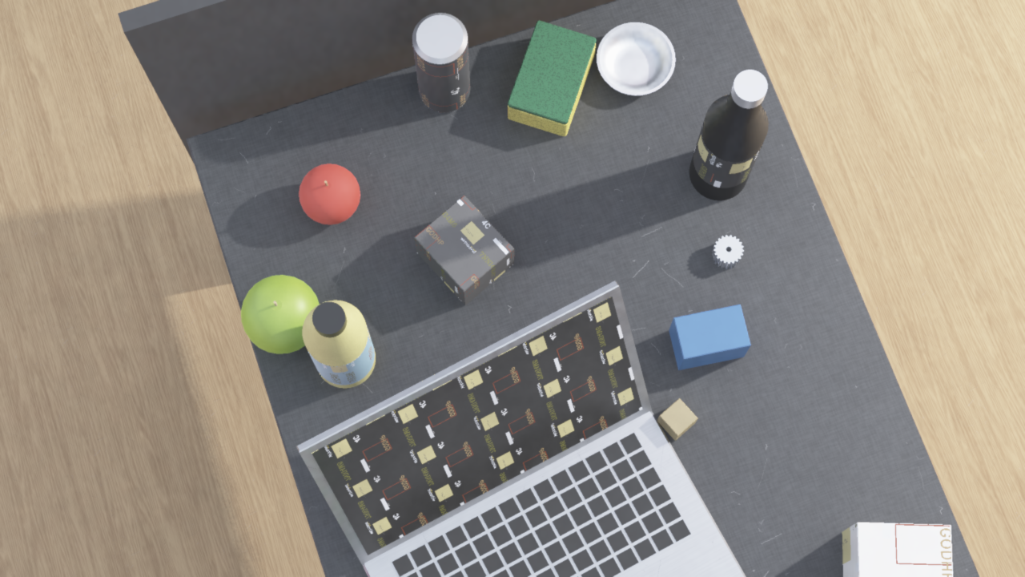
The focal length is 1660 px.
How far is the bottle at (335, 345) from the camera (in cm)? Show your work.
Real size ≈ 5.6 cm
Edges: (311, 355), (368, 332)
Size in the image = √((368 - 311)² + (355 - 332)²) = 61 px
Depth = focal length · real size / size in the image = 1660 · 5.6 / 61 = 152.4 cm
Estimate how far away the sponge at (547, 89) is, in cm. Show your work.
Real size ≈ 10.5 cm
Edges: (534, 127), (568, 30)
Size in the image = √((568 - 534)² + (127 - 30)²) = 103 px
Depth = focal length · real size / size in the image = 1660 · 10.5 / 103 = 169.2 cm
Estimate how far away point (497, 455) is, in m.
1.553
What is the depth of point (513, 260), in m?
1.650
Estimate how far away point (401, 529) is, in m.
1.563
